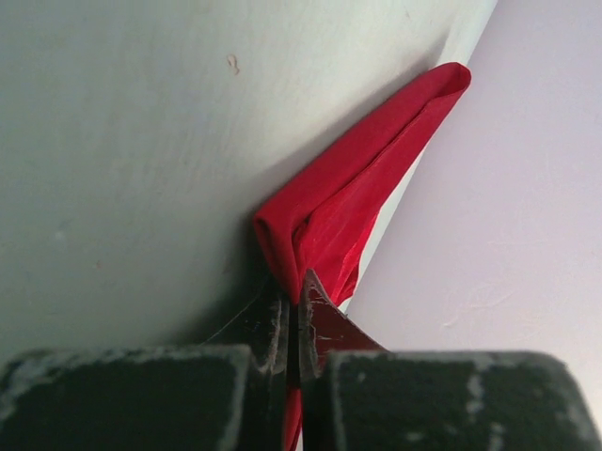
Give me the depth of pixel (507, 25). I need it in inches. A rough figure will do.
Around 23 inches.
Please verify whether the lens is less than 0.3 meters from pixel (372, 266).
No.
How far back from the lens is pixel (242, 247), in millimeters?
It's about 106 millimeters away.
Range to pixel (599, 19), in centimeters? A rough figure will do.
About 55 centimeters.
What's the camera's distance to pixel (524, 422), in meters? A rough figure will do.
Around 0.03 meters.
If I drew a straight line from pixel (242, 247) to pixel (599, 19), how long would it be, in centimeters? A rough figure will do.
The distance is about 67 centimeters.
